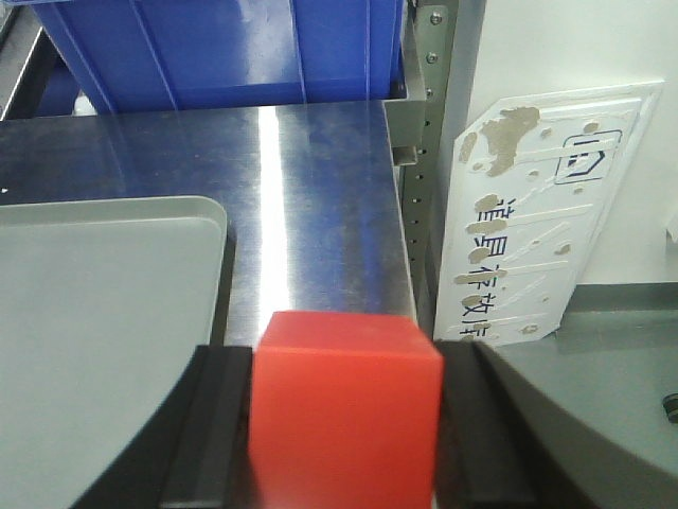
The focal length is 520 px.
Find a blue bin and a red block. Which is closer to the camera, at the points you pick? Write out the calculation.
Blue bin: at (140, 55), depth ~ 49.7 cm
Red block: at (346, 384), depth ~ 8.3 cm
Compare the depths: 8.3 < 49.7
Closer to the camera: red block
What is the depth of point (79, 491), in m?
0.29
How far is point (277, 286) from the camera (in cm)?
38.0
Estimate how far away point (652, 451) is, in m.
1.07
